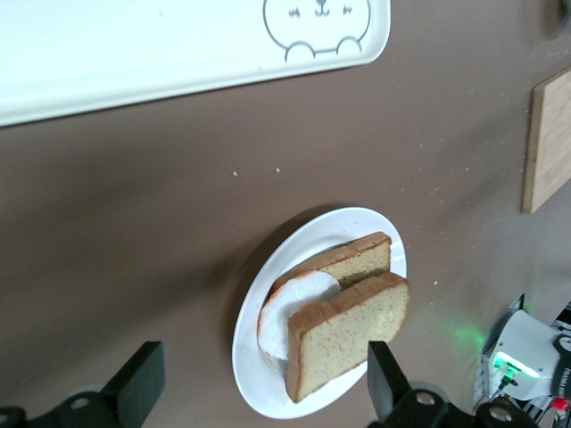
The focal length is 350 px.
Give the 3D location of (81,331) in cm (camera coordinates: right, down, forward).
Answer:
(-14.1, 7.7, 23.4)

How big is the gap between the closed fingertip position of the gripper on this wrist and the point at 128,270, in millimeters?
132

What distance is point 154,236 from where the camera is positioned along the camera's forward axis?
0.248m

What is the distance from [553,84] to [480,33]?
239 millimetres

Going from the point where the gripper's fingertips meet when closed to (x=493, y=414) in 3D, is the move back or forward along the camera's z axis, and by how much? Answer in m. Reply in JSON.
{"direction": "back", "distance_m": 0.070}

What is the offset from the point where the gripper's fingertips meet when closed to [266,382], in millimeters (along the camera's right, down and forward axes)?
(-11, 93, 160)

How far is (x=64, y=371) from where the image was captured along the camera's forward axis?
9.19 inches

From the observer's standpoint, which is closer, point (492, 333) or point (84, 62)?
point (84, 62)

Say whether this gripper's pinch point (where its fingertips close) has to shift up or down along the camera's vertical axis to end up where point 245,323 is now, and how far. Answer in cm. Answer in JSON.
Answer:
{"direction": "down", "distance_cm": 2.6}

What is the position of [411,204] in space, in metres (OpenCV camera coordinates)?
(0.154, -0.017, 0.431)

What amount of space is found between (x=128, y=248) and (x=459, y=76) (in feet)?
1.367

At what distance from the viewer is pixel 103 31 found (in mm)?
198

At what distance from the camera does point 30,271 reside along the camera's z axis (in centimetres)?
20.8

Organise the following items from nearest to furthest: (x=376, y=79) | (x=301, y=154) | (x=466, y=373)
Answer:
1. (x=301, y=154)
2. (x=376, y=79)
3. (x=466, y=373)

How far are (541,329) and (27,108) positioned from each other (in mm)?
909

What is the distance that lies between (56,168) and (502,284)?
77.5cm

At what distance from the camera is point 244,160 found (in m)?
0.276

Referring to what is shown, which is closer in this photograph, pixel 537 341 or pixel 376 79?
pixel 376 79

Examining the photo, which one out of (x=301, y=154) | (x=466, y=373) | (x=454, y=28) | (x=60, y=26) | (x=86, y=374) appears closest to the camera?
(x=60, y=26)

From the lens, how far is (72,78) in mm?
195

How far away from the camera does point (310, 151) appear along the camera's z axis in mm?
313

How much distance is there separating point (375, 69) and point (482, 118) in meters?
0.237

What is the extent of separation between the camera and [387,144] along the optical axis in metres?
0.375

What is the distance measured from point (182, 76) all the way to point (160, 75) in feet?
0.048

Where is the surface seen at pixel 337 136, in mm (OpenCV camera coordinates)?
(47, -77, 329)

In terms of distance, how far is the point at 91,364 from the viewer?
0.243 meters
